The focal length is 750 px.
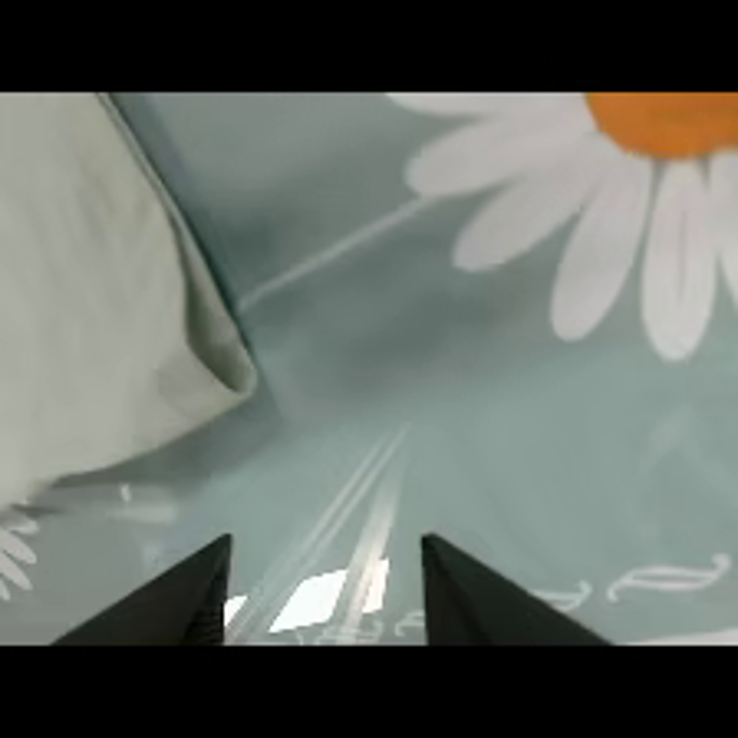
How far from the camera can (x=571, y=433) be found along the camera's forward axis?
20.3 centimetres

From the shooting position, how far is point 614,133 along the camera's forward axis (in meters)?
0.164

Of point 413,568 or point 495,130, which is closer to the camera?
point 495,130

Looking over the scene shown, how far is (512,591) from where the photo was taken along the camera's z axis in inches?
6.14

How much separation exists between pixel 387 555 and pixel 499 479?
0.052 meters

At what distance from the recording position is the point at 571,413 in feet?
0.657

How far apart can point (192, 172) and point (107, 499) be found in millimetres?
142

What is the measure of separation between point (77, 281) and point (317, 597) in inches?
5.45

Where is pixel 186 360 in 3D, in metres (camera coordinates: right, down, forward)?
(-0.044, -0.016, 0.245)

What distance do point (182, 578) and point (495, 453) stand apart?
0.324 feet

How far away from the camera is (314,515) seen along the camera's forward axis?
255mm

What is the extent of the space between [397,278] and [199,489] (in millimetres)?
115

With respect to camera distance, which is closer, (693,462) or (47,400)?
(693,462)

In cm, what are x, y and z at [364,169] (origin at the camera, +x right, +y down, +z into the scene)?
(1.1, -6.1, 19.1)

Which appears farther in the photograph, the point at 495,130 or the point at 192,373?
the point at 192,373

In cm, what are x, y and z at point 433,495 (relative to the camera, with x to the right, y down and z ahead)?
(3.5, 2.6, 23.1)

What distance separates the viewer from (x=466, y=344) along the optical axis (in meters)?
0.203

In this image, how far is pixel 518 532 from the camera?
8.87 inches

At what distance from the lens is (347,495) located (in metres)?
0.245

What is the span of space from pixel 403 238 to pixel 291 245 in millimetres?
33

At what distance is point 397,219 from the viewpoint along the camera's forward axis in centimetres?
19.4
